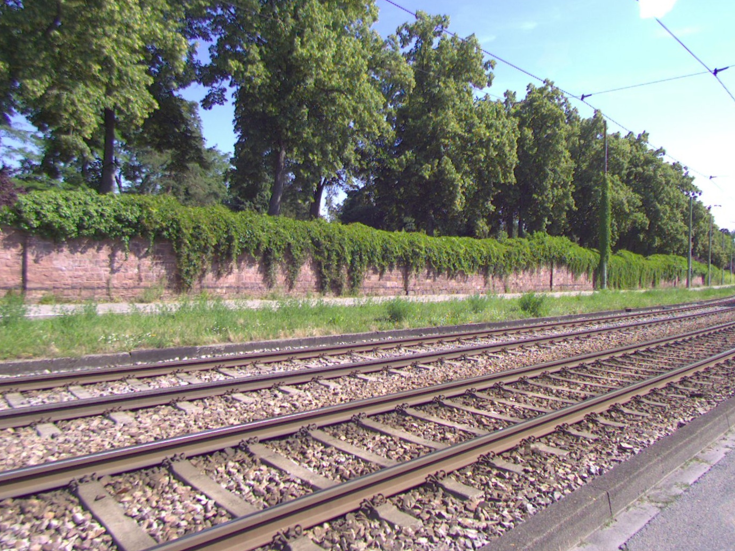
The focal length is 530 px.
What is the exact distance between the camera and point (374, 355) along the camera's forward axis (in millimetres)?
9100

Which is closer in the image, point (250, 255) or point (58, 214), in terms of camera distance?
point (58, 214)

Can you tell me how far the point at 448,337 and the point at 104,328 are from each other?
265 inches

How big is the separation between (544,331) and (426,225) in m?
19.8

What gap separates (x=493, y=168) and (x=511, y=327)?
20699 mm

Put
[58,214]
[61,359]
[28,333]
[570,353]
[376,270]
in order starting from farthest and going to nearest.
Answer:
[376,270] → [58,214] → [570,353] → [28,333] → [61,359]

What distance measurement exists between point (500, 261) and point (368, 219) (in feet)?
116

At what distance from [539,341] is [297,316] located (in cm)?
512

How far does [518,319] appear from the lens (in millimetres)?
15114

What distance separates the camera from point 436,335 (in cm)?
1126

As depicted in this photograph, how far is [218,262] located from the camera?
1710 centimetres

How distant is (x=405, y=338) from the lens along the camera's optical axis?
10.5 m

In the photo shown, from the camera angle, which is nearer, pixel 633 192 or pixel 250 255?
pixel 250 255

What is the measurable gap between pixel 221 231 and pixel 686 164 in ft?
252

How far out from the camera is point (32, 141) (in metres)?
16.1

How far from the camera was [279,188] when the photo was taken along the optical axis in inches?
839

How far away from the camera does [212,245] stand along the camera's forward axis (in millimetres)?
16511

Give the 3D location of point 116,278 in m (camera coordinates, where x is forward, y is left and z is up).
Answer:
(14.73, 7.08, -0.08)

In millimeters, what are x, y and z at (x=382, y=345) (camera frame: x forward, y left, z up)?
(10062, -271, -1271)

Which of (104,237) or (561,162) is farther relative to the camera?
(561,162)

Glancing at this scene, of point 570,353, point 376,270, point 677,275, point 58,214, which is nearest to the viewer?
point 570,353

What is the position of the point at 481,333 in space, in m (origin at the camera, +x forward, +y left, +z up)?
(12.41, -2.63, -1.30)

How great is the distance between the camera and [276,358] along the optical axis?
8.35 meters
